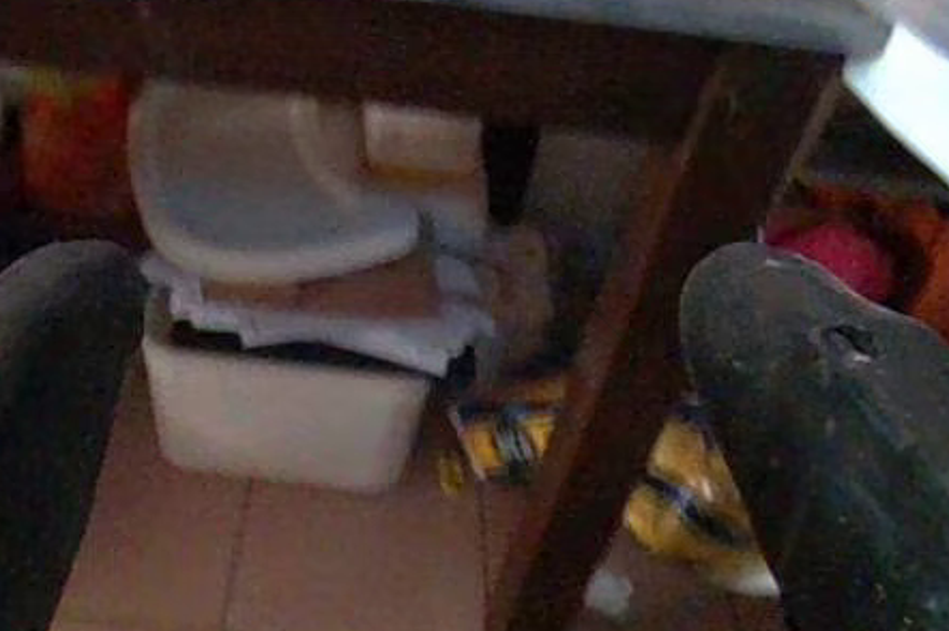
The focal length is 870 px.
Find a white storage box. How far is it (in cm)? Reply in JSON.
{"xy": [232, 413], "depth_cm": 93.3}
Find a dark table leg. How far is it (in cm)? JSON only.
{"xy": [709, 183], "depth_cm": 51.0}
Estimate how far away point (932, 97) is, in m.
0.40
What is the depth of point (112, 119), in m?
1.02
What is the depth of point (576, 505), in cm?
71.2
